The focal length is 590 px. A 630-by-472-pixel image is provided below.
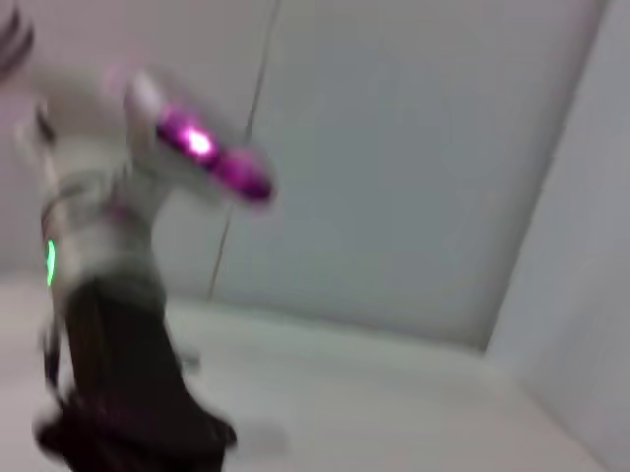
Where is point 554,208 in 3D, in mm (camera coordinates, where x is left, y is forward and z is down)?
(-283, 729, -35)

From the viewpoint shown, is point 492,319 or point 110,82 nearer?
point 110,82

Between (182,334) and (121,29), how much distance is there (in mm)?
316

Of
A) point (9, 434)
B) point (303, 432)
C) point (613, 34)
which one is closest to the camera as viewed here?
point (9, 434)

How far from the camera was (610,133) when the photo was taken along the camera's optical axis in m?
0.660

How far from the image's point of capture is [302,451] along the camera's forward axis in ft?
1.629

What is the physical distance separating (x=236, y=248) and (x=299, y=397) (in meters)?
0.203

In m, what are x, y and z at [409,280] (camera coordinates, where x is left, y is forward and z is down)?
(-0.117, 0.790, 0.057)

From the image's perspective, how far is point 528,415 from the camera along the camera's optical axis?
2.265 ft

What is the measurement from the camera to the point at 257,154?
674 millimetres

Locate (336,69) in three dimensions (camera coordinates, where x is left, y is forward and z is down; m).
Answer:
(-0.016, 0.662, -0.187)

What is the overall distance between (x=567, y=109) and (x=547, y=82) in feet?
0.137

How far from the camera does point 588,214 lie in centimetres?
67.4

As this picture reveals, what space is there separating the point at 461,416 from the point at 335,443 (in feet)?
0.605

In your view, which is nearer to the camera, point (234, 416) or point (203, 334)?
point (234, 416)

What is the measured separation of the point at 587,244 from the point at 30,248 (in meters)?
0.603

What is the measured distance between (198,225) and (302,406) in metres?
0.240

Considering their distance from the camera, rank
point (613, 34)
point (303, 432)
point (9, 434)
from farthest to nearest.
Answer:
point (613, 34)
point (303, 432)
point (9, 434)

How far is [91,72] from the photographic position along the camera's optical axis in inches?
23.52

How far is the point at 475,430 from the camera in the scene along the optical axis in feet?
2.034

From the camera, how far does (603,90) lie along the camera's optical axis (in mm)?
680

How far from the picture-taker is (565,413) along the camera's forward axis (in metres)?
0.661

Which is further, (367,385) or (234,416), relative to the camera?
(367,385)
